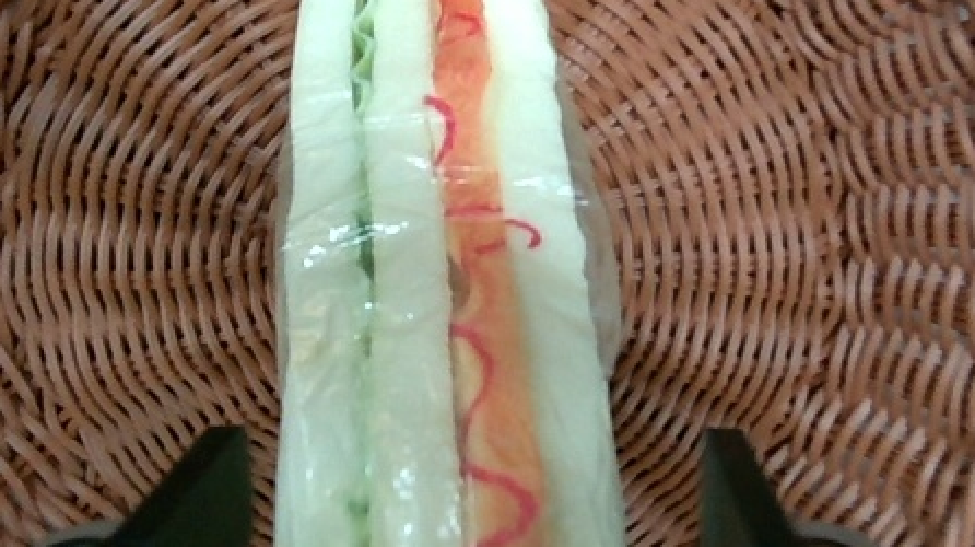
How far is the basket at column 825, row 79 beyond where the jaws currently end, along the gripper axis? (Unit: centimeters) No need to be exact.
6 centimeters
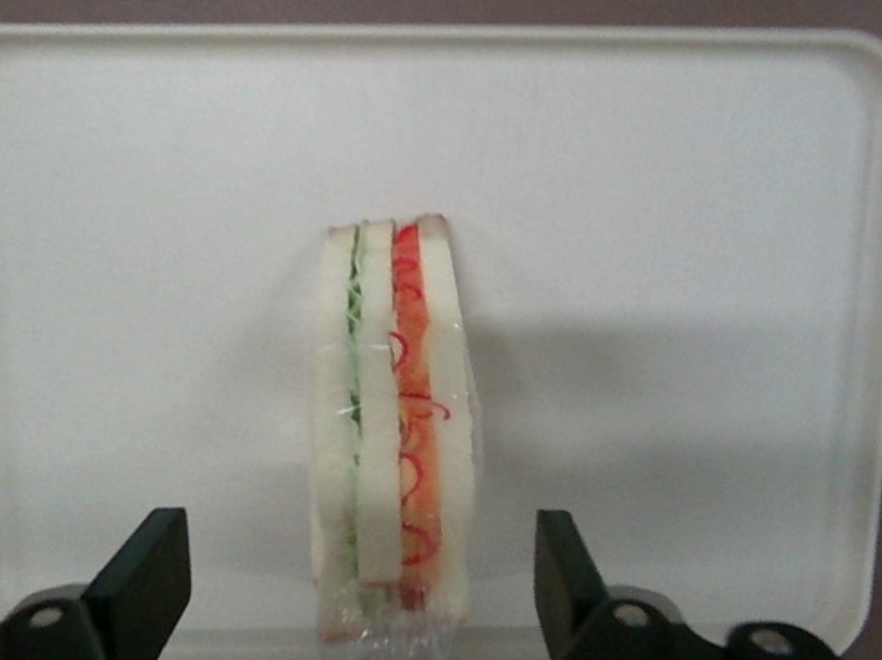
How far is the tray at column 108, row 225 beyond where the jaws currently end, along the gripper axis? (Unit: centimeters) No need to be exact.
12 centimeters
